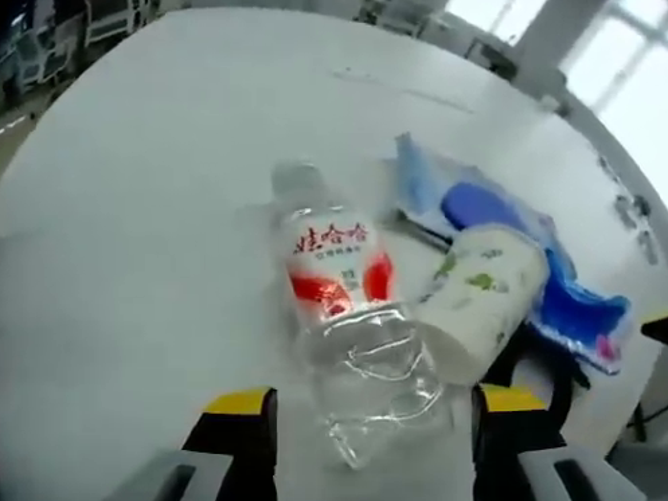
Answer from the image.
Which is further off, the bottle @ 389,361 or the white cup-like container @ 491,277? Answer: white cup-like container
